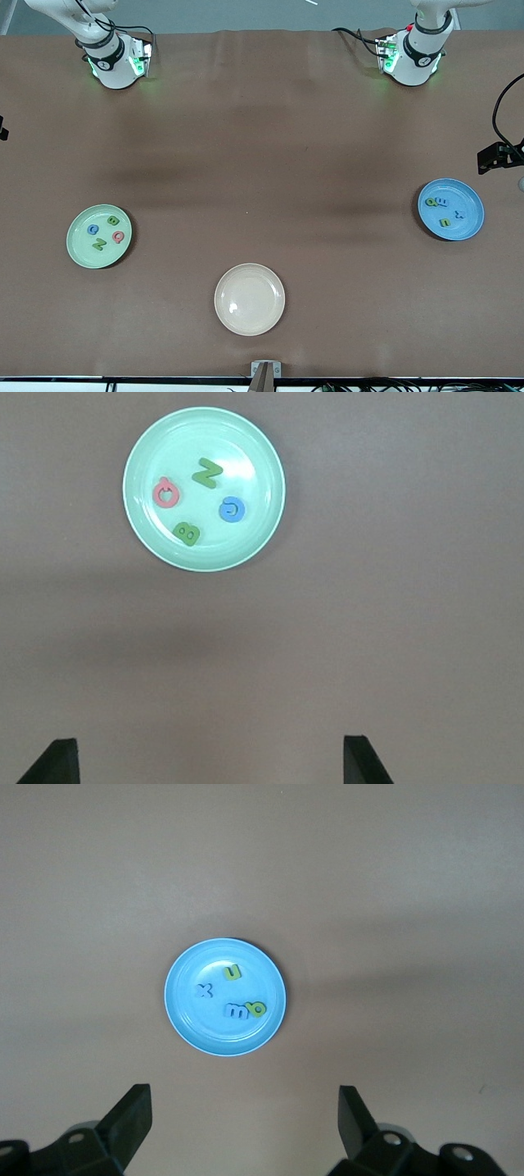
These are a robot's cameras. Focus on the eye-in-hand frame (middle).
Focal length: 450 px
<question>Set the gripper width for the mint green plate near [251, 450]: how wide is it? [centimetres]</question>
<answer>19.9 centimetres</answer>
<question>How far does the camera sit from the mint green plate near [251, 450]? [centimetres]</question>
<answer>55.5 centimetres</answer>
